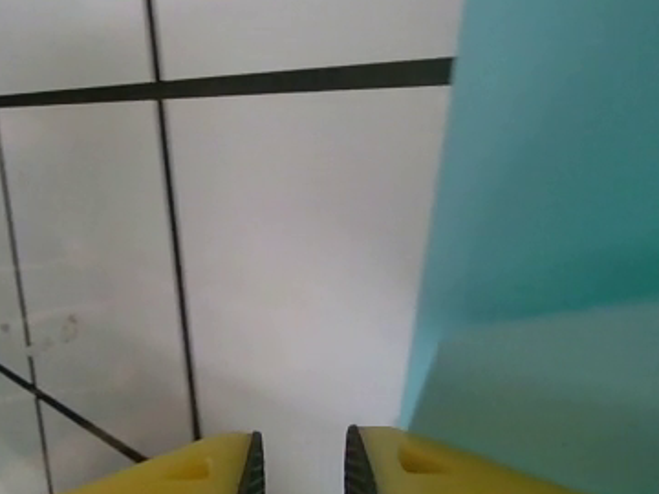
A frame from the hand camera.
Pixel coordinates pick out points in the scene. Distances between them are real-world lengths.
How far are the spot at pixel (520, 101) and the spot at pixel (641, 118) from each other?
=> 0.6 inches
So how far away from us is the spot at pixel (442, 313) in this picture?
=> 4.4 inches
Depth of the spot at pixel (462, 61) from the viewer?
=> 3.8 inches
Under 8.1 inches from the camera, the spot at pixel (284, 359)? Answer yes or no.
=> yes
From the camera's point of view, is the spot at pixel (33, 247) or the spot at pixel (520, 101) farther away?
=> the spot at pixel (33, 247)
